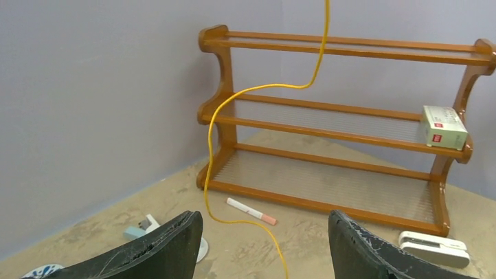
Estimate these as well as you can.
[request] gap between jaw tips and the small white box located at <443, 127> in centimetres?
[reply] 43.7 centimeters
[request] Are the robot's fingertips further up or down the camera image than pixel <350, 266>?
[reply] up
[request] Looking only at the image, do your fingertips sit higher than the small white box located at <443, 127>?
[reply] no
